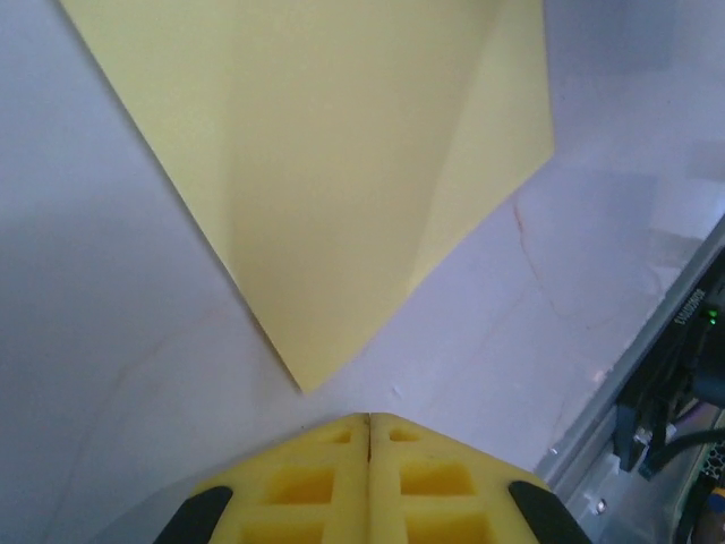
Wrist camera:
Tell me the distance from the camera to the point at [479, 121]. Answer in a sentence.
Measured from the camera, the point at [479, 121] is 10.5 cm away.
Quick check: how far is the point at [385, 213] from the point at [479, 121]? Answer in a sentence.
Between the point at [385, 213] and the point at [479, 121], the distance is 3.5 cm.
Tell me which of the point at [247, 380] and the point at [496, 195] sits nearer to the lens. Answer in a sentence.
Of the point at [247, 380] and the point at [496, 195], the one in front from the camera's view is the point at [247, 380].
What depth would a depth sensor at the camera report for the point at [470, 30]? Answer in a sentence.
The picture puts the point at [470, 30] at a depth of 9.5 cm.
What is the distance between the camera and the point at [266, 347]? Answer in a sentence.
The camera sees the point at [266, 347] at a depth of 8.1 cm.
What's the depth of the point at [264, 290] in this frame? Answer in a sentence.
The picture puts the point at [264, 290] at a depth of 7.8 cm.
